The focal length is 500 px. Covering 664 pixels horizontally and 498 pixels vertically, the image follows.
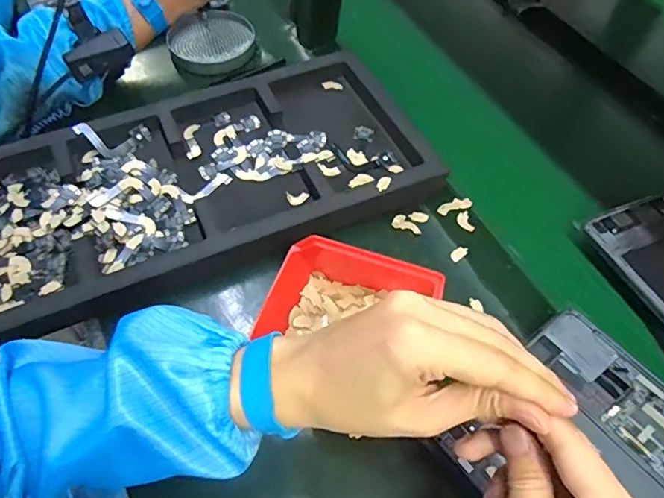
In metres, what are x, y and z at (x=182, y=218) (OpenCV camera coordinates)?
(-0.150, -0.030, 0.486)

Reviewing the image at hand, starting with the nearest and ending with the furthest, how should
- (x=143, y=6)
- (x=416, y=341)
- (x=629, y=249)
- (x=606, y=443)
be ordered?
(x=416, y=341), (x=606, y=443), (x=629, y=249), (x=143, y=6)

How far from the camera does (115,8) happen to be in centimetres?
55.0

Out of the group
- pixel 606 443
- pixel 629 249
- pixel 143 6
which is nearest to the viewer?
pixel 606 443

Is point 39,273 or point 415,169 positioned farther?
point 415,169

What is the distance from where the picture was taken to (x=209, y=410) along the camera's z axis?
264mm

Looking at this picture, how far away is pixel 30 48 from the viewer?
50.1cm

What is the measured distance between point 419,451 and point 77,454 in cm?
24.3

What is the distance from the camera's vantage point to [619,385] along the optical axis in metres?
0.40

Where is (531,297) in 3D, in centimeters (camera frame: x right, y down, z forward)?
(18.4, 4.5, 47.7)

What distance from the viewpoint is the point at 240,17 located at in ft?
2.17

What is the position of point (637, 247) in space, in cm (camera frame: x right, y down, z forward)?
(29.1, -0.2, 49.8)

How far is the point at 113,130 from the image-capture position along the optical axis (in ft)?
1.73

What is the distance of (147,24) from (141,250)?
0.29 metres

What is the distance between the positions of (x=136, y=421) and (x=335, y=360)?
117 mm

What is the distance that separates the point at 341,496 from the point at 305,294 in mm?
166

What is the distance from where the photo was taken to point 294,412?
27.1cm

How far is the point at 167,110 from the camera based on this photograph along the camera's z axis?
553 mm

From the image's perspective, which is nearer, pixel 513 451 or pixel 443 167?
pixel 513 451

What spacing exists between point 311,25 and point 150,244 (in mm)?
358

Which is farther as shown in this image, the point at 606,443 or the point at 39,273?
the point at 39,273

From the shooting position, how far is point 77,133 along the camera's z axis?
51.6 cm

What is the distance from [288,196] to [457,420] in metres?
0.30
